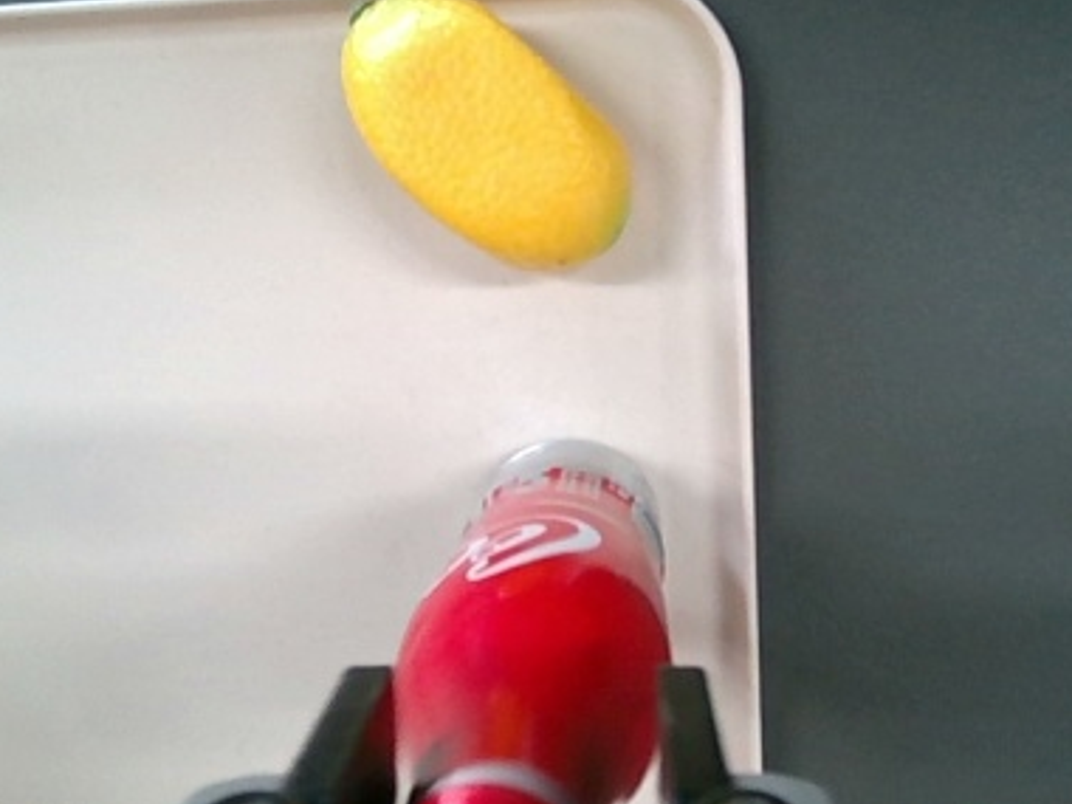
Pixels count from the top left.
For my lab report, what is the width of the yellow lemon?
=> I'd estimate 2 inches.
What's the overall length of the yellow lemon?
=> I'd say 3 inches.
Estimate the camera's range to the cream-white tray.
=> About 12 inches.
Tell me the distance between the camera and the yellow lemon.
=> Close to 10 inches.
